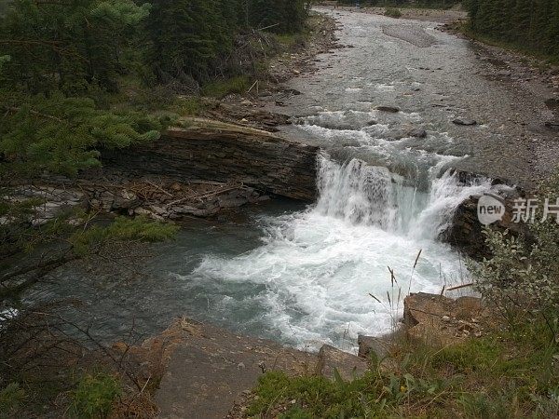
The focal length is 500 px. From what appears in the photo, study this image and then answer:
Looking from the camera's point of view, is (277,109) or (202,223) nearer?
(202,223)

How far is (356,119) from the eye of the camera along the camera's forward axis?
20.9 metres

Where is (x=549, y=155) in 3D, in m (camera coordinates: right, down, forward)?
(9.09, -1.81, 16.33)

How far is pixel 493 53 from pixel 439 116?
18.2 metres

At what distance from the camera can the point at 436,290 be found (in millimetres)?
11354

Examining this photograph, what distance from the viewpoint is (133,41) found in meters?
25.4

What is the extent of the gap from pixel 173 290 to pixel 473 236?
8053mm

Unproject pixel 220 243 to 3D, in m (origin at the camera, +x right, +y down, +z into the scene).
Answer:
(-1.72, 1.00, 14.83)

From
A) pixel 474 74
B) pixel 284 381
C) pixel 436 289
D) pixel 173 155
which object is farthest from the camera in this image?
pixel 474 74

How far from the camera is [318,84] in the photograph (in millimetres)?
27201

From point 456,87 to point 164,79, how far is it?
14.7 m

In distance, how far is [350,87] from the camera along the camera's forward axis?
2606cm

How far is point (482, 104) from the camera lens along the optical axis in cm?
2230

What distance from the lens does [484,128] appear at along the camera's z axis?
19.1 metres

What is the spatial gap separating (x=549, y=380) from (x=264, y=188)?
1381 centimetres

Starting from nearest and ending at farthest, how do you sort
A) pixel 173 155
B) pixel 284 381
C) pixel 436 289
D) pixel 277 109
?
pixel 284 381 < pixel 436 289 < pixel 173 155 < pixel 277 109

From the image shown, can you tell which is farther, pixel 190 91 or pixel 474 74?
pixel 474 74

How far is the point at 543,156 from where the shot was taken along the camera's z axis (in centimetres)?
1625

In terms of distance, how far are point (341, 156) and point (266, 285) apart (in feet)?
20.3

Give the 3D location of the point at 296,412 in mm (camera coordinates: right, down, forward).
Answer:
(155, 1792, 4421)

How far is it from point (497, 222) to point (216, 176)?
375 inches

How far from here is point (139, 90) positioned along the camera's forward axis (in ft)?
72.9

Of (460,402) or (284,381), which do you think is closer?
(460,402)
